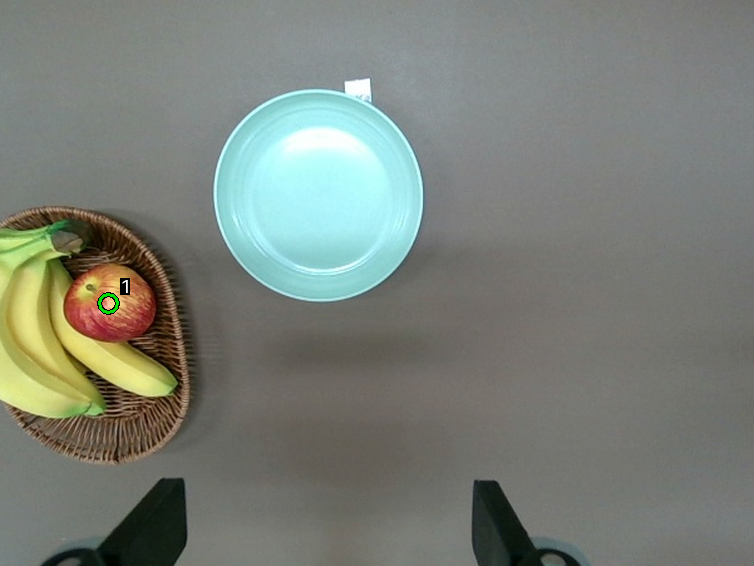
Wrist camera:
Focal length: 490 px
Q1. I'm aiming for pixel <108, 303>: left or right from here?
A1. left

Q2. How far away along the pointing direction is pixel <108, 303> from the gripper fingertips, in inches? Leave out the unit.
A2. 11.2

